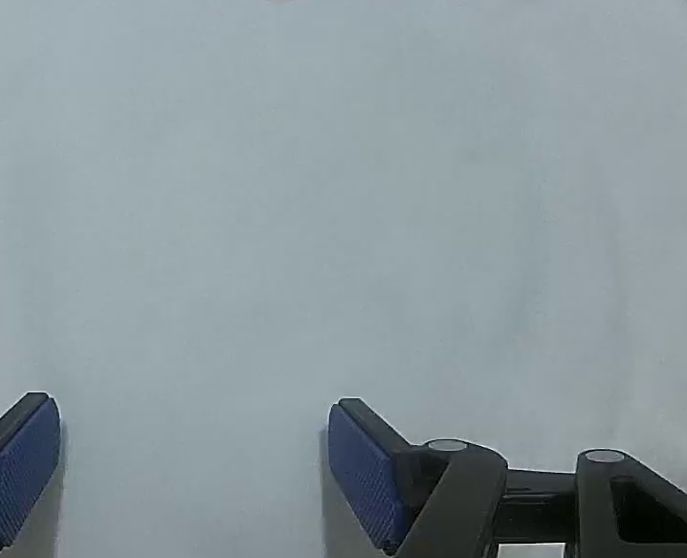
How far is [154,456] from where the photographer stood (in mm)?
167

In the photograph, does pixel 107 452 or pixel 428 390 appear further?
pixel 428 390

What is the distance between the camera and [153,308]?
18.2cm

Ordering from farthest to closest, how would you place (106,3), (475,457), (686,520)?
(106,3), (475,457), (686,520)

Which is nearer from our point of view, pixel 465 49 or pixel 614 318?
pixel 614 318

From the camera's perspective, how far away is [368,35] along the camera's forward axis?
0.771 feet

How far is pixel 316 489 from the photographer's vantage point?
173mm

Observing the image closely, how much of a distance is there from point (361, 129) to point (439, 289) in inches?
2.18

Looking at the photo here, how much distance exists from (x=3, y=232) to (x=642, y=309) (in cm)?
19.2

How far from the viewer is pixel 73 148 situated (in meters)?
0.195

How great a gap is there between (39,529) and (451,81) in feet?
0.605

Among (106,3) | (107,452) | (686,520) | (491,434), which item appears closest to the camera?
(686,520)

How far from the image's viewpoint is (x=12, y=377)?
0.542ft

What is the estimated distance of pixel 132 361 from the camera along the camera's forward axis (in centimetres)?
17.6

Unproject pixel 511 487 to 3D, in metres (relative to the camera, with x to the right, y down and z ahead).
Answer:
(0.026, 0.031, 0.103)

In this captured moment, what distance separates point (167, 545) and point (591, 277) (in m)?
0.145

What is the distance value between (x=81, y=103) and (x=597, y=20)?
199mm

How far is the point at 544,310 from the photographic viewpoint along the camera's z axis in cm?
20.7

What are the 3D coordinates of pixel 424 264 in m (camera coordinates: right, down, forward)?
(0.023, -0.004, 0.205)

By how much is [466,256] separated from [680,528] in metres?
0.131

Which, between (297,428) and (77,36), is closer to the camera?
(297,428)

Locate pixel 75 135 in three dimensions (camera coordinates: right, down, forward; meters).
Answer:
(-0.077, -0.042, 0.196)

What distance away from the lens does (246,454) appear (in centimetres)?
17.3
